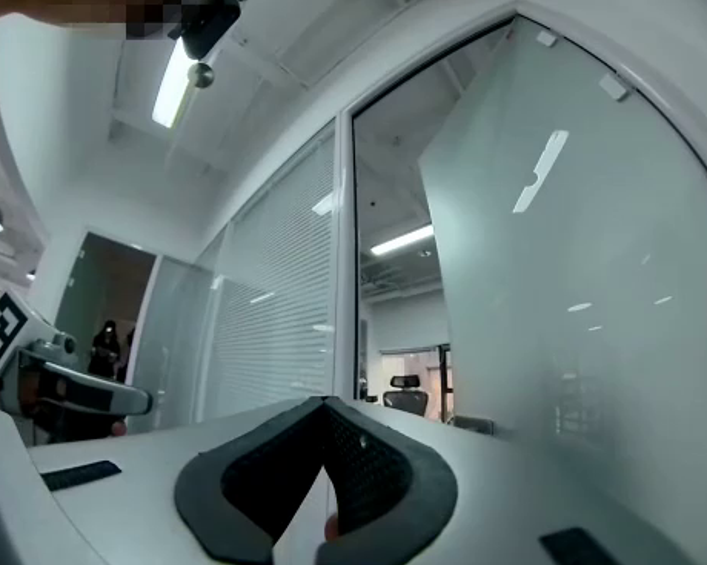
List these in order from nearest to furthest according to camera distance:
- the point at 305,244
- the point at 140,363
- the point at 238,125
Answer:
the point at 305,244 → the point at 140,363 → the point at 238,125

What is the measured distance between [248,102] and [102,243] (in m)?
2.254

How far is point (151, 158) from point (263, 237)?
2689 millimetres

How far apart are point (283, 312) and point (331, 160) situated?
2.087 feet

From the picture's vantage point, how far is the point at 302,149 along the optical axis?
3.647 ft

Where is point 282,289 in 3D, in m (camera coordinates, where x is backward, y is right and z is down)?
(-0.821, -0.261, 0.025)

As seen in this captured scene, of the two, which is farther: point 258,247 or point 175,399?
point 175,399

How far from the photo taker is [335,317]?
0.594 metres

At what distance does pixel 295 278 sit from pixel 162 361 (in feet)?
7.201

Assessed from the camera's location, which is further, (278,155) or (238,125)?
(238,125)

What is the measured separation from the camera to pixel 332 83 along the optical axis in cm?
118.9

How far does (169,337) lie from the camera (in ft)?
6.414

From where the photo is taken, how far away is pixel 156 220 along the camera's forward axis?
81.28 inches

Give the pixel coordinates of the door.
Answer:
(558, 281)

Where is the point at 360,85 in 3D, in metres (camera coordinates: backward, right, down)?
(-0.931, 0.063, -0.949)

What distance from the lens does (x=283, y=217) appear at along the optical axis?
100.9 centimetres

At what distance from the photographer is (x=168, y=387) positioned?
1.726 m

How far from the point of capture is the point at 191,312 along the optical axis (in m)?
1.725
